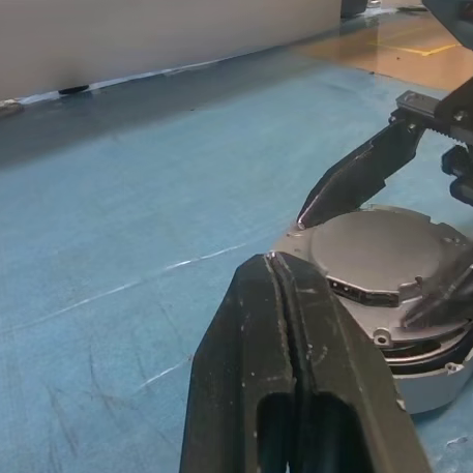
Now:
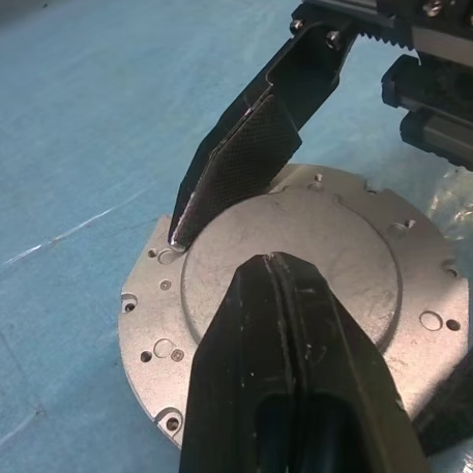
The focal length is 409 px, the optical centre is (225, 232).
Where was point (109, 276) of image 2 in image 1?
hidden
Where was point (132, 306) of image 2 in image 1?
hidden
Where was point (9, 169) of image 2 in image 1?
[166, 211]
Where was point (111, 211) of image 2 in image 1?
[242, 246]
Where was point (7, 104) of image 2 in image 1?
[164, 170]
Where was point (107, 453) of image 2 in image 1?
hidden
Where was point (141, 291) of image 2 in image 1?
hidden
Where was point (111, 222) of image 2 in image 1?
[241, 252]
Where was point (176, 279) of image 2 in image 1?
hidden
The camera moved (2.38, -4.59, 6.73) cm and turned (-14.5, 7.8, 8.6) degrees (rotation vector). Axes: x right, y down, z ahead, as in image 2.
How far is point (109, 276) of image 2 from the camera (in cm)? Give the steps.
Same point in image 1: hidden, so can't triangulate
Estimated depth: about 16.5 cm
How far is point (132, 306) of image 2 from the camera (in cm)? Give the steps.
Same point in image 1: hidden, so can't triangulate
Estimated depth: about 11.6 cm
